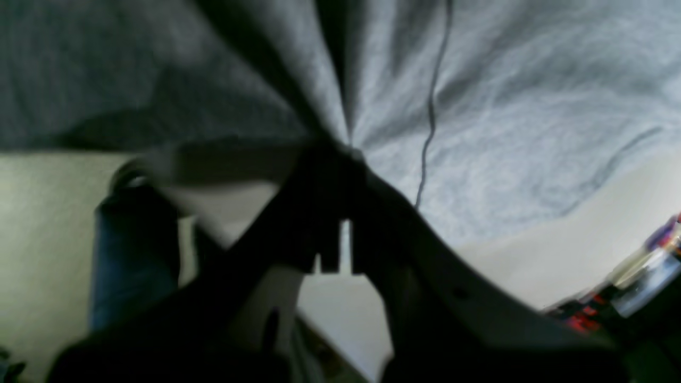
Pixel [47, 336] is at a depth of 114.4 centimetres.
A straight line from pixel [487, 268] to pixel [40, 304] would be 148.4 centimetres long.
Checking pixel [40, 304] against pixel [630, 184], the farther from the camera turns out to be pixel [40, 304].
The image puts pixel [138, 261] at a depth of 60.5 centimetres.
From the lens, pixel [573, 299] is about 58.6 centimetres away.
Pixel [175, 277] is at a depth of 65.1 centimetres.
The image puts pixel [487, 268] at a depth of 27.8 centimetres.
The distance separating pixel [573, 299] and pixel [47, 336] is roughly 177.9 centimetres.
